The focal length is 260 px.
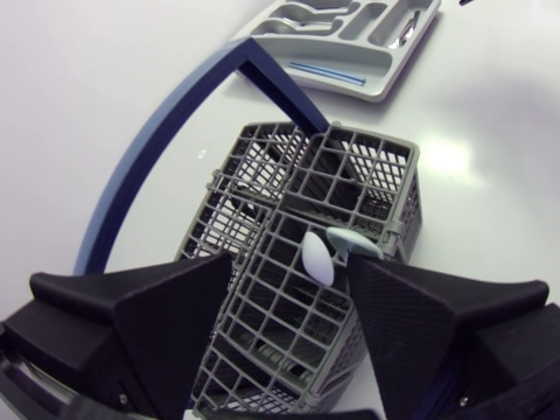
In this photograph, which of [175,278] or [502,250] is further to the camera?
[502,250]

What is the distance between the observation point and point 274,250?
16.2 cm

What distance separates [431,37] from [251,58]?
361 mm

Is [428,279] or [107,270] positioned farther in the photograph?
[107,270]

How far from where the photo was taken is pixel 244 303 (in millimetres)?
154

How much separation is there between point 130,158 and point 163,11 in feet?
2.25

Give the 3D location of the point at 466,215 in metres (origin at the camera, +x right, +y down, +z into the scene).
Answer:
(0.174, 0.008, 0.205)

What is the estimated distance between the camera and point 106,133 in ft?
1.76

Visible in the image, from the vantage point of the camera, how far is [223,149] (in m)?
0.43

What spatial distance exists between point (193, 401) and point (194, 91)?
191mm

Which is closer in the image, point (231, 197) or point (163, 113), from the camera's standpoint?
point (163, 113)

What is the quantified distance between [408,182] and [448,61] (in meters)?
0.28

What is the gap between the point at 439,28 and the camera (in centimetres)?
29.2

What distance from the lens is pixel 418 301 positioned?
0.05 m

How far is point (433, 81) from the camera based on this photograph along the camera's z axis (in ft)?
0.89

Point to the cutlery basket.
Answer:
[380, 175]

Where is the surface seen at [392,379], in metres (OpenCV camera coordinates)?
(0.033, 0.052, 0.063)

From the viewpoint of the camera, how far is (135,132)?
1.952ft
